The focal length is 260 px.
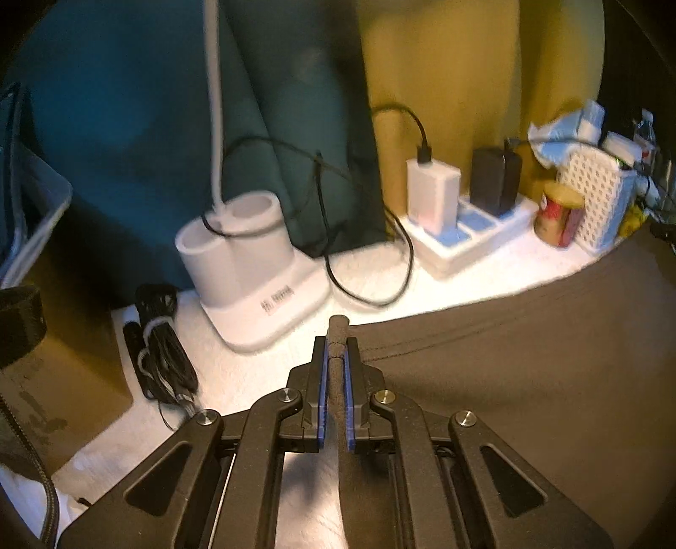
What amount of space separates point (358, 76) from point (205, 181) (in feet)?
0.459

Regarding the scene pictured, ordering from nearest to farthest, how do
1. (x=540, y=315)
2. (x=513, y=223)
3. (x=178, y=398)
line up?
(x=178, y=398) → (x=540, y=315) → (x=513, y=223)

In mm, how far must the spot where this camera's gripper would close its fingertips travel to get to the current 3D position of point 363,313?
65

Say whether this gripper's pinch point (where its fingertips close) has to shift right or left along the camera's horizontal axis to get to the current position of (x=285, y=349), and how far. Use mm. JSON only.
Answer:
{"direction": "left", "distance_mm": 35}

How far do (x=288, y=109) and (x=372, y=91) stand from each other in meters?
0.065

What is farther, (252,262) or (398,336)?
(252,262)

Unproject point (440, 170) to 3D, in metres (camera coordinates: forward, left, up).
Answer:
(0.184, -0.083, 0.088)

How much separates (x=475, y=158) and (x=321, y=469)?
281 millimetres

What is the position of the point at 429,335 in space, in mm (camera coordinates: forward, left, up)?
(151, -58, -35)

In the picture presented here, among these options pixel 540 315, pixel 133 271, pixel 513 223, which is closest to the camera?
pixel 540 315

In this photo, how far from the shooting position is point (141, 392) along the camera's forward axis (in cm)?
14.8

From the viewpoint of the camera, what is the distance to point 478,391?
11.9 centimetres

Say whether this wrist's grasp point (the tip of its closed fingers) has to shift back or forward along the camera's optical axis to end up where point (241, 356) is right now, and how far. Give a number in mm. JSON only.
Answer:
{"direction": "forward", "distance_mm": 43}

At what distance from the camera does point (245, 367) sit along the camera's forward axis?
0.166 m

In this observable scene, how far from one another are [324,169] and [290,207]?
0.044 meters

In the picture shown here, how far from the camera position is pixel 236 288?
189mm

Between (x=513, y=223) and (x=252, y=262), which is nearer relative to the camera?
(x=252, y=262)

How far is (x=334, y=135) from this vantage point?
7.16 inches

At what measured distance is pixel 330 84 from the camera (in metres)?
0.151

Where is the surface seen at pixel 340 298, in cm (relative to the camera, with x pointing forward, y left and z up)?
(20.6, -0.3, -1.5)

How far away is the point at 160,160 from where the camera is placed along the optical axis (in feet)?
0.451

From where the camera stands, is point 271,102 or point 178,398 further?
point 271,102

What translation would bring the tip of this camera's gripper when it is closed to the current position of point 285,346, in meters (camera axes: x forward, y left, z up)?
(0.047, 0.036, -0.012)

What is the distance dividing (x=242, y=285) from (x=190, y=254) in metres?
0.048

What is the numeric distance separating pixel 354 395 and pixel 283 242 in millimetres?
154

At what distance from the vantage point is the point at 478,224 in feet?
0.705

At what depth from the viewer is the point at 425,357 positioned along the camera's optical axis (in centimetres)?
13.9
